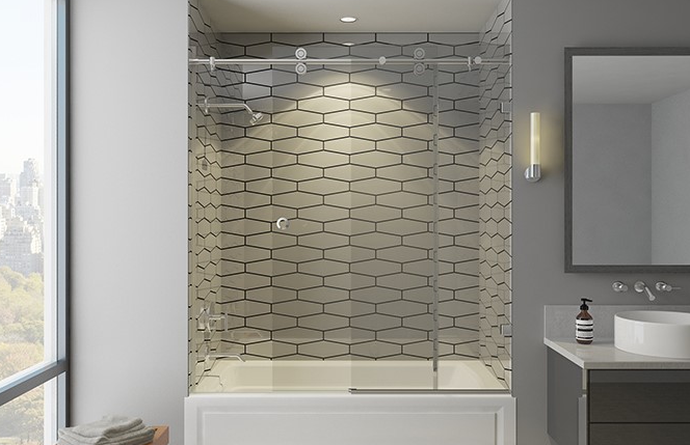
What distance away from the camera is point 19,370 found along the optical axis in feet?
9.93

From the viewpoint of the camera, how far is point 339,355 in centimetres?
349

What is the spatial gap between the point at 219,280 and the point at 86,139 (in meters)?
0.97

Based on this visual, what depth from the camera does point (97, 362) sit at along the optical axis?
3.44m

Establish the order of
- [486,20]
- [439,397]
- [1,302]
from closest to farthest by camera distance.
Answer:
[1,302]
[439,397]
[486,20]

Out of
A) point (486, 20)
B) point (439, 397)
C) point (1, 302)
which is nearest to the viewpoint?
point (1, 302)

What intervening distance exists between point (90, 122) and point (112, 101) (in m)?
0.15

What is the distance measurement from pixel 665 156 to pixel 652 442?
1.36m

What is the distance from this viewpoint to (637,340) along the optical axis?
3.03 m

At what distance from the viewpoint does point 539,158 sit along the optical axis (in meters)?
3.39

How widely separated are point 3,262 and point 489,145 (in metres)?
2.26

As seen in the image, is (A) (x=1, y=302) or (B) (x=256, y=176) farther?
(B) (x=256, y=176)

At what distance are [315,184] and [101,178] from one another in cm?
104

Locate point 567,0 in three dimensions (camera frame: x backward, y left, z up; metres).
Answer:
(-3.42, -1.09, 1.08)

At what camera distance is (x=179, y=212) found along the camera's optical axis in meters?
3.41

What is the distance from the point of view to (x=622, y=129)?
3373 mm

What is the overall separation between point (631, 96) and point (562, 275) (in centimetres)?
92

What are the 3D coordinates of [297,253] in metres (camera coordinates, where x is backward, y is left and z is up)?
(-3.44, 0.23, -0.15)

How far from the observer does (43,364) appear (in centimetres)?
325

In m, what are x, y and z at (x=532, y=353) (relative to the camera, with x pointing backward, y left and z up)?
(-3.42, -0.91, -0.64)

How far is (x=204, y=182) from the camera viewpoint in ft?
11.9

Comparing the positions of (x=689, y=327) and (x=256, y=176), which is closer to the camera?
(x=689, y=327)

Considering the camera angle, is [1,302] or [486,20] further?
[486,20]
